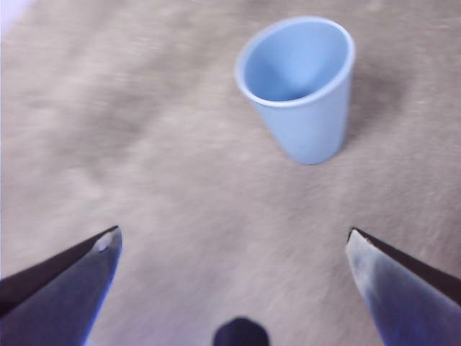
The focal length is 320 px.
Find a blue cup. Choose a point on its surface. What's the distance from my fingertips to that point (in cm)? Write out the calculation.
Where the fingertips would meet: pixel (235, 234), depth ~ 13.4 cm
Blue cup: pixel (293, 68), depth ~ 27.7 cm
Forward = object depth - fingertip depth = 27.7 - 13.4 = 14.3 cm
Right of the fingertips ~ 4.9 cm
Down from the fingertips ~ -11.4 cm
Total distance = sqrt(forward**2 + right**2 + down**2) = sqrt(14.3**2 + 4.9**2 + (-11.4)**2) = 18.9 cm
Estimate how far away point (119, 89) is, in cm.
45.9
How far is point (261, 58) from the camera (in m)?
0.260
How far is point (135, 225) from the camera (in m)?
0.341
